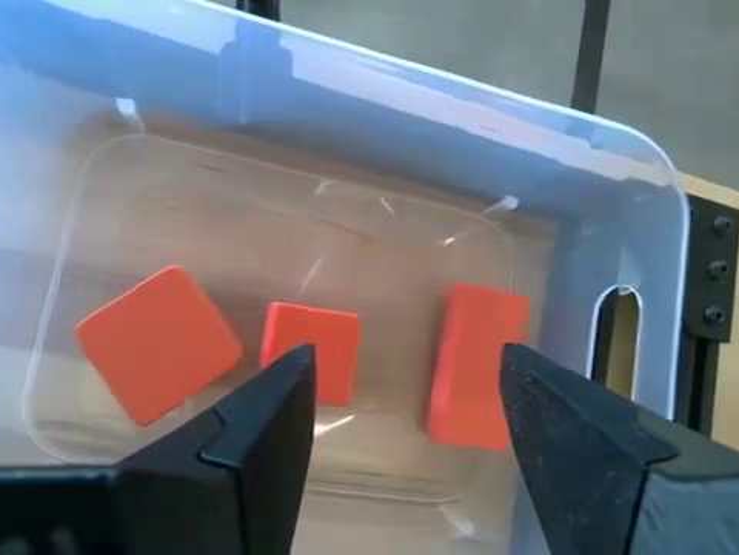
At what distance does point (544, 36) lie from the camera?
117.8 centimetres

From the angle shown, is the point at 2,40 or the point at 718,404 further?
the point at 718,404

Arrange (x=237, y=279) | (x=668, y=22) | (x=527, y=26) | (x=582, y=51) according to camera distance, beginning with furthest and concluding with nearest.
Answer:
(x=668, y=22) > (x=582, y=51) > (x=527, y=26) > (x=237, y=279)

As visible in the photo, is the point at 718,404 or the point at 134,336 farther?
the point at 718,404

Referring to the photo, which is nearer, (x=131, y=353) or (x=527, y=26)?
(x=131, y=353)

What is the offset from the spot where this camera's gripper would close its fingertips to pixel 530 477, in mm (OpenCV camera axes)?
(19, 18, -19)

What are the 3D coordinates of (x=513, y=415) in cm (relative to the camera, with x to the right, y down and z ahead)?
(2.8, 2.7, 9.7)

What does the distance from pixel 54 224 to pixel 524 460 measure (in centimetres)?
17.5

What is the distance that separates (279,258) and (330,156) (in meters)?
0.05

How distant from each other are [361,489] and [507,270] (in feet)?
0.36

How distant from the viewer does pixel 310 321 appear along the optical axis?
16.2 cm

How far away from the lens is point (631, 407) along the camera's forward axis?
0.07 meters

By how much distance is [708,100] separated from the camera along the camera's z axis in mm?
1366

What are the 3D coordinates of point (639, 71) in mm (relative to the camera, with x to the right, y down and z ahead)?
(716, -545, 1318)

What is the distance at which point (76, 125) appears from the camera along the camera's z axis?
0.603 feet

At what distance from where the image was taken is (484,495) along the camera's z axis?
208mm

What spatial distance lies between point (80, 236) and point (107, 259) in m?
0.01

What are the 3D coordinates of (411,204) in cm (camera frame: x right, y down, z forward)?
(1.8, -3.1, 21.3)

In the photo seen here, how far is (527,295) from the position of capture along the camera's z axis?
0.22m

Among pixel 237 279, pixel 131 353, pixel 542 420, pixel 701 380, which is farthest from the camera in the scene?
pixel 701 380

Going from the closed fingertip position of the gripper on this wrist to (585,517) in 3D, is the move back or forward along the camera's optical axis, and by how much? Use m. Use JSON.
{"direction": "back", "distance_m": 0.036}

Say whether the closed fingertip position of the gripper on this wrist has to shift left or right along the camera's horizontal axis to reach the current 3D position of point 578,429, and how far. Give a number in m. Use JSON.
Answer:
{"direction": "right", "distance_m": 0.021}

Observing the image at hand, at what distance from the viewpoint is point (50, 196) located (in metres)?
0.18

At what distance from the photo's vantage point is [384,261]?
208mm

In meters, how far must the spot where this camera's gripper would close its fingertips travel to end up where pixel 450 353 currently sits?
0.09

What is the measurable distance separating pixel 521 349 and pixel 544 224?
13.7 centimetres

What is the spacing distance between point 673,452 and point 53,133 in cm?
20.9
